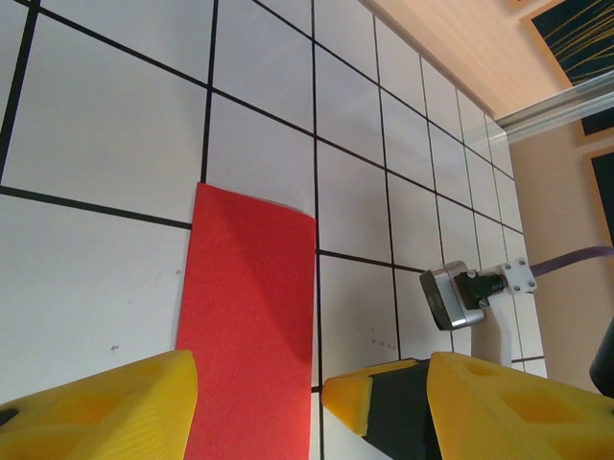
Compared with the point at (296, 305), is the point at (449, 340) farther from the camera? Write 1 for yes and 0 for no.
1
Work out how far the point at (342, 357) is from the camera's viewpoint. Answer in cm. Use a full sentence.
The point at (342, 357) lies at roughly 29.0 centimeters from the camera.
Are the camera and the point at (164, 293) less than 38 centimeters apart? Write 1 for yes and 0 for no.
1
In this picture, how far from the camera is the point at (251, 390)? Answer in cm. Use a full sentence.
The depth of the point at (251, 390) is 23.1 centimeters.
